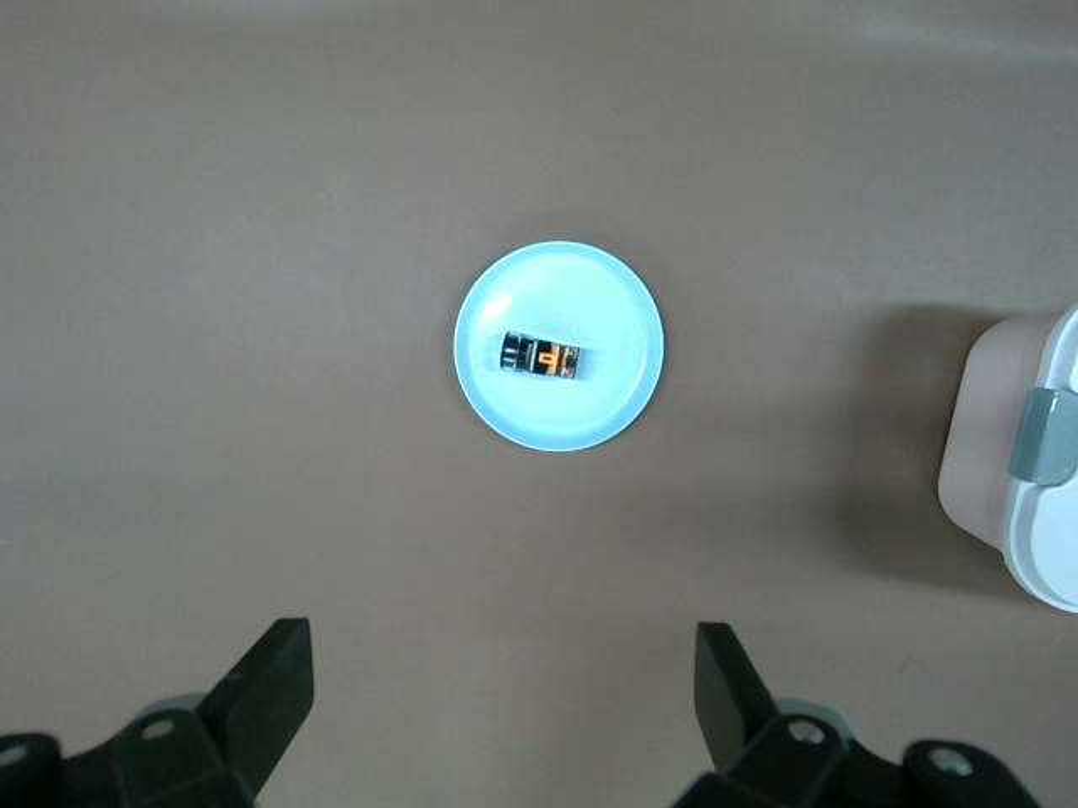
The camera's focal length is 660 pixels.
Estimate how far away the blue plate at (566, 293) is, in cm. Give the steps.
True size ≈ 18.5 cm
Edges: (559, 243), (559, 450)
Size in pixels = 450 - 243 = 207 px
Distance from the camera = focal length * true size / size in pixels = 660 * 18.5 / 207 = 59.0 cm
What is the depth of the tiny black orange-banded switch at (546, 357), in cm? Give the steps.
True size ≈ 6.4 cm
Edges: (503, 349), (576, 363)
Size in pixels = sqrt((576 - 503)^2 + (363 - 349)^2) = 74 px
Distance from the camera = focal length * true size / size in pixels = 660 * 6.4 / 74 = 57.1 cm
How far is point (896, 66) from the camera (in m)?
0.562
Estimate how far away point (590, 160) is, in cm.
57.9
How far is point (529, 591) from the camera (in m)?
0.624
